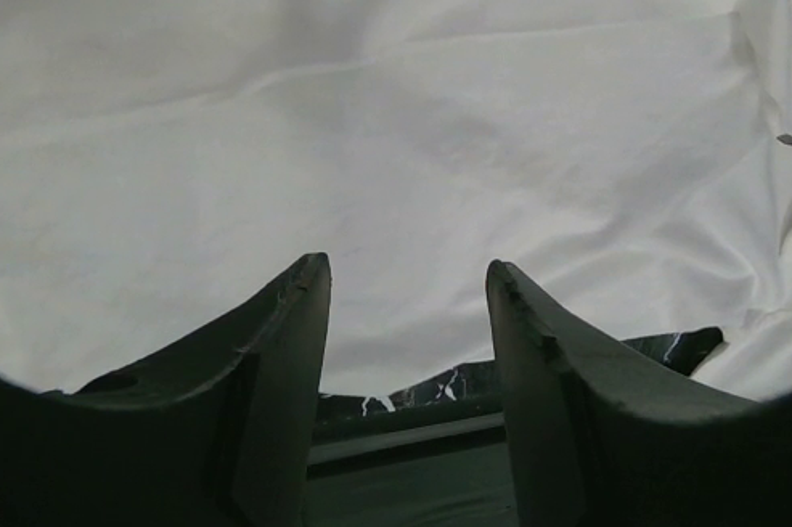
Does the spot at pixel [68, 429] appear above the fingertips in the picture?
No.
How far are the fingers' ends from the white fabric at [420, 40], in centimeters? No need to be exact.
11cm.
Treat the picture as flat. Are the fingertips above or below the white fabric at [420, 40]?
Below.
